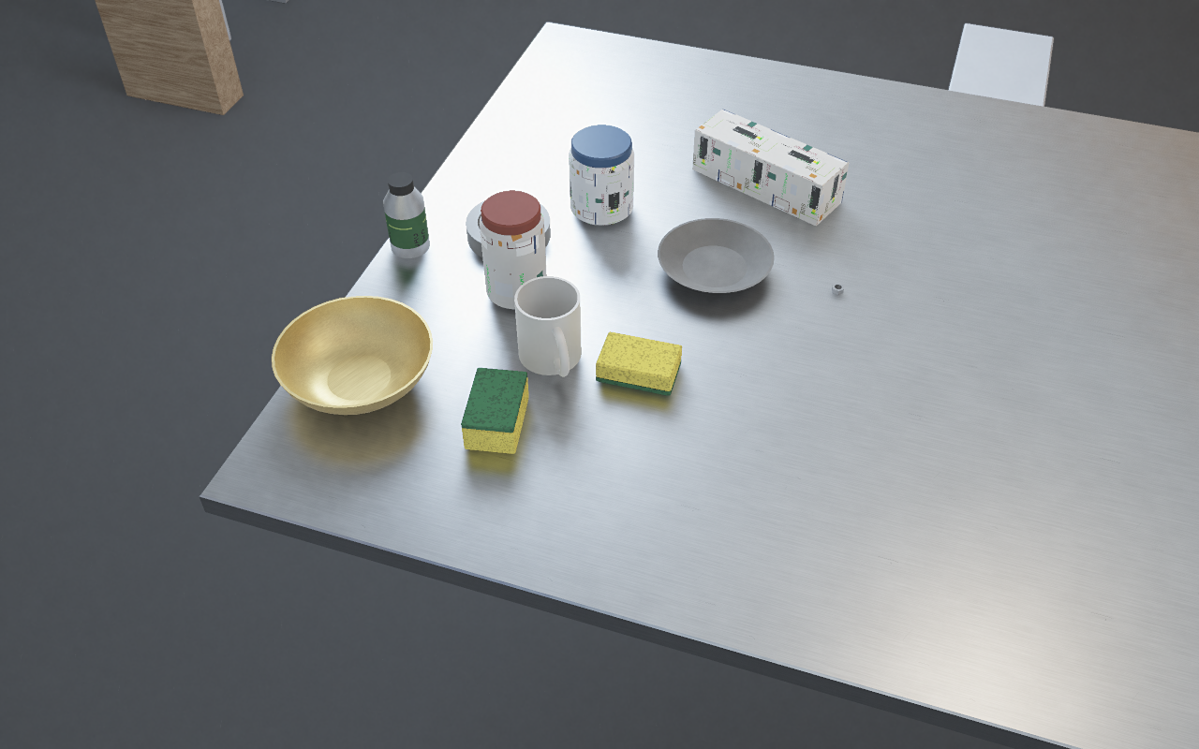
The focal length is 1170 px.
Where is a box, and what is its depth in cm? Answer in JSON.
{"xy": [769, 167], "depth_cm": 148.7}
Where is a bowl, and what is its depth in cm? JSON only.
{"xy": [352, 354], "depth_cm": 133.1}
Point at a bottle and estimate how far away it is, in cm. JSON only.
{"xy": [406, 217], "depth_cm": 141.0}
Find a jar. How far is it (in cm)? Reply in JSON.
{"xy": [511, 243], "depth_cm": 130.9}
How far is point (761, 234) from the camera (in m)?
1.45
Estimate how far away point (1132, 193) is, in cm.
153.9
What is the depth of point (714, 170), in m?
1.55
